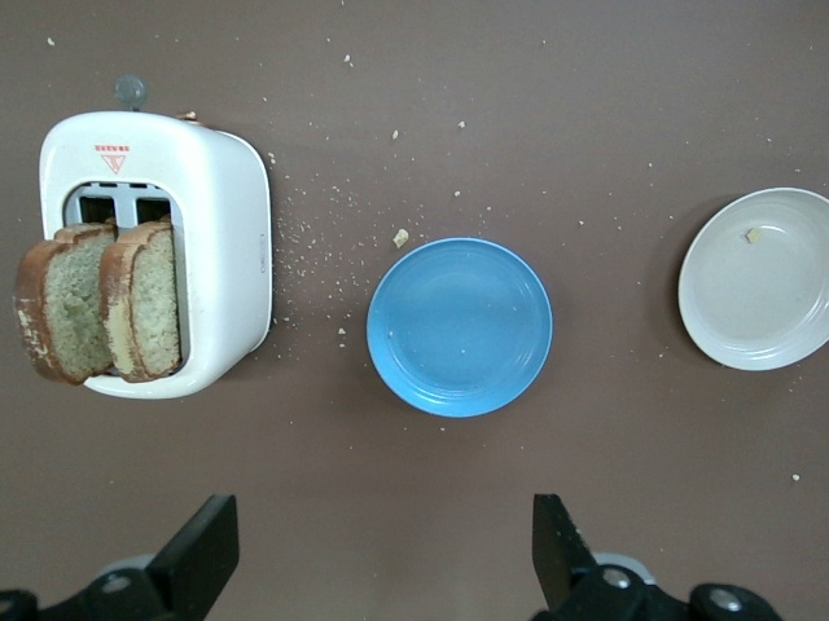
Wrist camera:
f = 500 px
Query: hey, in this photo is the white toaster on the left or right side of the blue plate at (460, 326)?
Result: Left.
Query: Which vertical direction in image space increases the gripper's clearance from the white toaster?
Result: Down.
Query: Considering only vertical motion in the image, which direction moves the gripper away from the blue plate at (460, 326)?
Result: Down.
